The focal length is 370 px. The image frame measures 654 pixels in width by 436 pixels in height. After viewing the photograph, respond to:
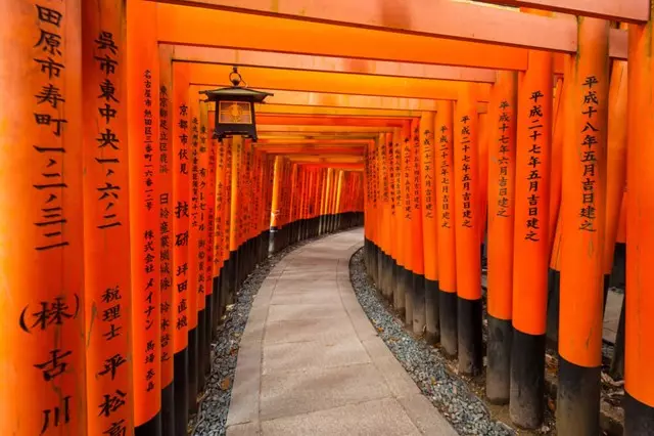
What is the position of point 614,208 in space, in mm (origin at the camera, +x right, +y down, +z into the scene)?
(3700, -125, 4750)

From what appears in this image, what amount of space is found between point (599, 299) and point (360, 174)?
86.6 ft

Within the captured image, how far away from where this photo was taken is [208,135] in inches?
242

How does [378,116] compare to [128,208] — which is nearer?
[128,208]

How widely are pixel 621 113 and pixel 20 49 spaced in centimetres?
626

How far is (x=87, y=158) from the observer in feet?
6.64

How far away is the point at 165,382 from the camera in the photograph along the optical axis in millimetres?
3619

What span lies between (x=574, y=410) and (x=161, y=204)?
443 cm

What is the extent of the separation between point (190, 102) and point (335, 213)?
21968 millimetres

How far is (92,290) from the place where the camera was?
2131 mm

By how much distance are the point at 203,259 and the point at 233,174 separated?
415 centimetres

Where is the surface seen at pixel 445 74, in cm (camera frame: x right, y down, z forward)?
(142, -173, 444)

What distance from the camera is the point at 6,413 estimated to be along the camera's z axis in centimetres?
143

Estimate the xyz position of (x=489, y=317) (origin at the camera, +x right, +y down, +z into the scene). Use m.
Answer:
(2.17, 1.32, 4.91)

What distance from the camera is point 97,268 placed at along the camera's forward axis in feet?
7.03

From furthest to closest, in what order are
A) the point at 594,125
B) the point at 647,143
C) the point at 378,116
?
the point at 378,116
the point at 594,125
the point at 647,143

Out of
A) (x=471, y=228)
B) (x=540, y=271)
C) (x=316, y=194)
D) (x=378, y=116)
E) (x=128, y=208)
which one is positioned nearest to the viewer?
(x=128, y=208)

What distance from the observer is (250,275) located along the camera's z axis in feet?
42.5

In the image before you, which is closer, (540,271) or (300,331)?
(540,271)

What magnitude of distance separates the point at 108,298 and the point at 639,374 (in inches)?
147

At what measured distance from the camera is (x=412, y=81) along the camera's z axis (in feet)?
18.0

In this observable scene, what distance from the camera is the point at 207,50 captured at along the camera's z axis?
3.72 metres

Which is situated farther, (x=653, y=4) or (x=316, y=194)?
(x=316, y=194)
